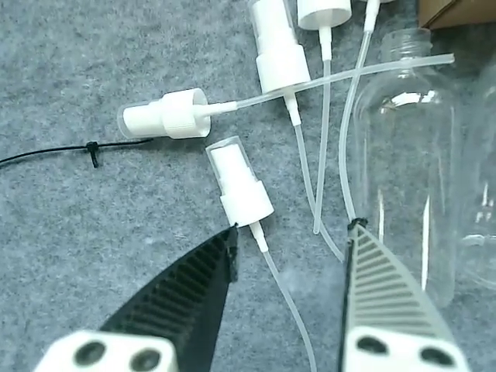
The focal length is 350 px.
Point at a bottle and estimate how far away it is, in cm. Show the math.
Position in the image: (405, 164)
Edges: (352, 184), (456, 188)
Span in the image = √((456 − 352)² + (188 − 184)²) = 104 px
Physical span ≈ 4.8 cm
Distance from the camera = focal length × physical span ÷ span in the image = 350 × 4.8 ÷ 104 = 16.2 cm
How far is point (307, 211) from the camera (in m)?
0.182
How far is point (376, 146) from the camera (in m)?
0.171
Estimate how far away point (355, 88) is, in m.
0.168
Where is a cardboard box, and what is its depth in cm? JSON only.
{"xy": [436, 13], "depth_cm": 14.0}
